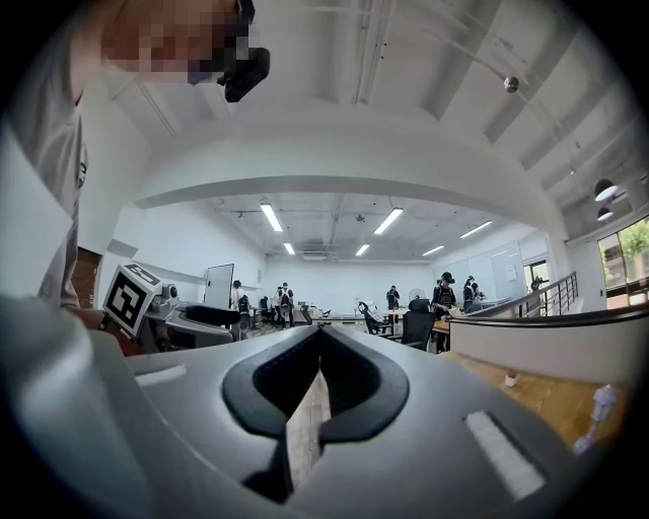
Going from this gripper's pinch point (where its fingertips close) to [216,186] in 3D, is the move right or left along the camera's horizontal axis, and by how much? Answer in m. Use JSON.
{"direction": "left", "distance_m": 0.983}

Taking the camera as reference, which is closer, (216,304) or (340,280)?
(216,304)

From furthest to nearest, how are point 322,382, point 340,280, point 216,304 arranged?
point 340,280, point 216,304, point 322,382

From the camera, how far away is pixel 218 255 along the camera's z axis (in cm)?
354.0

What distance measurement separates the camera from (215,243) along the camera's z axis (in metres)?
3.418

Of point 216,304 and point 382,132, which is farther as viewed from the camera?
point 216,304

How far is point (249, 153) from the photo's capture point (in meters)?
1.214

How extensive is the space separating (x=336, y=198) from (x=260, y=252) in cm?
372.5

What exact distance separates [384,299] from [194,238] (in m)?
6.311

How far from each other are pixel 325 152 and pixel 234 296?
3791 millimetres

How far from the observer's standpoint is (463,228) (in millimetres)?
4860

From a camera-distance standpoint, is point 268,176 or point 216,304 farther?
point 216,304

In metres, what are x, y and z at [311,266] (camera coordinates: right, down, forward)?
(-0.422, 0.491, 5.815)

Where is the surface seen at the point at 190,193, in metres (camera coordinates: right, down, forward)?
(-1.380, -0.627, 1.232)

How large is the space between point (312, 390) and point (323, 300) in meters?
3.925

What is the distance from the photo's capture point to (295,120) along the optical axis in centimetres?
132.9

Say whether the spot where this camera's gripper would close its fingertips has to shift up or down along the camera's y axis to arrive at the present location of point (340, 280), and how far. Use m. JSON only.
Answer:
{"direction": "down", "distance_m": 0.973}

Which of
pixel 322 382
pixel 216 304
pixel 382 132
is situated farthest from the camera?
pixel 216 304

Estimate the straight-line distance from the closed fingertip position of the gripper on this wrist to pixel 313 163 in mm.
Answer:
1349

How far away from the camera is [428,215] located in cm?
439.2

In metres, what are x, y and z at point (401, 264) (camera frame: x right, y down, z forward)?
(3.255, 0.449, 5.940)

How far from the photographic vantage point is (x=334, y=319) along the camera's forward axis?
3.225m

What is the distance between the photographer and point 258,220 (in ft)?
14.065

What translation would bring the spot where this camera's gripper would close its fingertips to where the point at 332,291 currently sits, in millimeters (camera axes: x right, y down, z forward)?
(355, 1379, 5508)

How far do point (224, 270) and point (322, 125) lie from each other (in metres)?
2.735

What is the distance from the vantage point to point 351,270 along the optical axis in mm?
5814

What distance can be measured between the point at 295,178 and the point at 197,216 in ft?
9.780
